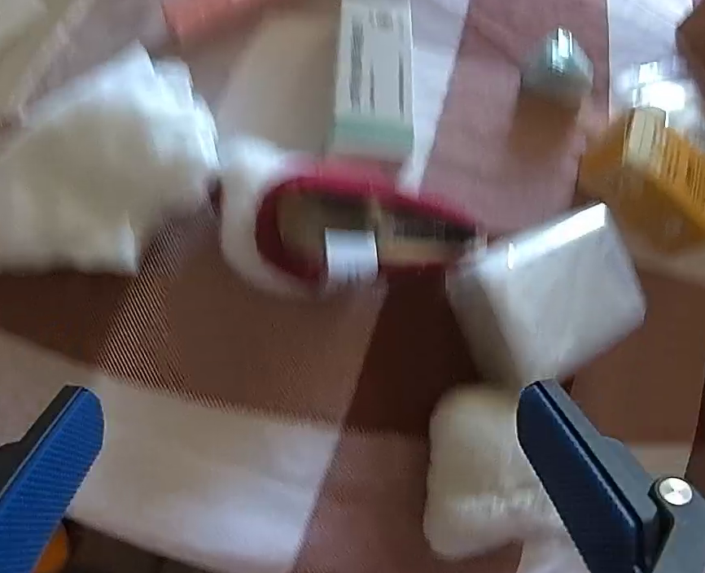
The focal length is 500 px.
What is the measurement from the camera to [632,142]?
207 millimetres

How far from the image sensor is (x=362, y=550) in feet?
0.646

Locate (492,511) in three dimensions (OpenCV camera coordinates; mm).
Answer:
(55, 88, 177)

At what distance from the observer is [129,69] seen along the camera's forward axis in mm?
185

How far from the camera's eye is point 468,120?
24.6 cm

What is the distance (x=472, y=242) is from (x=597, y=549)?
0.156 metres

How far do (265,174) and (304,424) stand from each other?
0.338ft

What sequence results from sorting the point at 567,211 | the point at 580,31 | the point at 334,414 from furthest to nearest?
the point at 580,31, the point at 567,211, the point at 334,414

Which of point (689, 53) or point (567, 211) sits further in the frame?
point (689, 53)

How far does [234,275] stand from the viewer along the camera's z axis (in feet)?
0.690

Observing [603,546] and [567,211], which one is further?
[567,211]

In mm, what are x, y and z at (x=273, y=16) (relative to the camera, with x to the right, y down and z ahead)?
(-41, -145, 240)

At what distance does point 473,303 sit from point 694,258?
0.575 ft

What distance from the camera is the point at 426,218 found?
0.200 metres

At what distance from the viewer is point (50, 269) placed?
196 millimetres

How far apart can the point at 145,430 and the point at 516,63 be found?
10.71 inches

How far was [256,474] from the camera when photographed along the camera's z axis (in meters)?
0.196

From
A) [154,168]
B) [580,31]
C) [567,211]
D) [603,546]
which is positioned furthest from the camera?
[580,31]

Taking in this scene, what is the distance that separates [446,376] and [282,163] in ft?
0.379

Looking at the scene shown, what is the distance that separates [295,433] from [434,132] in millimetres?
157

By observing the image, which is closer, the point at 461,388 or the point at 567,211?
the point at 461,388

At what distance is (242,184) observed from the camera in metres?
0.189

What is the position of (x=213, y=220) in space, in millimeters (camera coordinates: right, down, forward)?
(-61, -29, 214)
